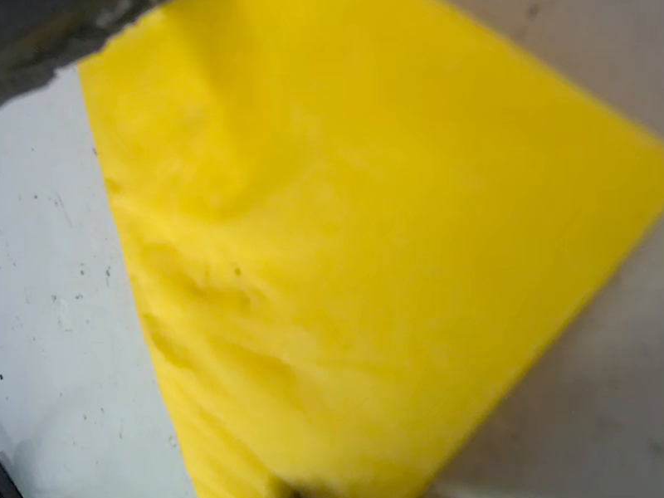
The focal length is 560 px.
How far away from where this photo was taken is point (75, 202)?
0.167 m

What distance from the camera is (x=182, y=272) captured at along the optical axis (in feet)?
0.312

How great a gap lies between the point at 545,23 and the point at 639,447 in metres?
0.046

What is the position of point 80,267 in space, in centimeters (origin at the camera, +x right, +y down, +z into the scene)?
(-8.4, 0.5, 17.8)

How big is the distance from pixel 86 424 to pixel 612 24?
0.225 metres

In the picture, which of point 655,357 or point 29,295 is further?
point 29,295

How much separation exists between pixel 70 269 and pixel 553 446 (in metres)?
0.162

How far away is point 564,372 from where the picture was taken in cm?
7.2

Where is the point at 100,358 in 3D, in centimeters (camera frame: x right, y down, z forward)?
(-8.0, 3.5, 18.7)

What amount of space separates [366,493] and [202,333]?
0.036 meters

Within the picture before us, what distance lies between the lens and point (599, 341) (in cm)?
6.7

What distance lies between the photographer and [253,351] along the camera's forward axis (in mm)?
92

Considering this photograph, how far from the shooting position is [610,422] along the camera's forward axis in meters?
0.070

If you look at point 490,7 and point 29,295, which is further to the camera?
point 29,295

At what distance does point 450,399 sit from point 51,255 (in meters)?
0.169

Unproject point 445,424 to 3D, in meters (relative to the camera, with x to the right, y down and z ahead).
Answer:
(0.015, 0.022, 0.081)

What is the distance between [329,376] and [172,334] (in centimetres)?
3.3

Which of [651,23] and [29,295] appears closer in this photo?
[651,23]

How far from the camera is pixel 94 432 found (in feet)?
0.708

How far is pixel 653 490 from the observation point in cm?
6.9

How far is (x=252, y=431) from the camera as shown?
96mm
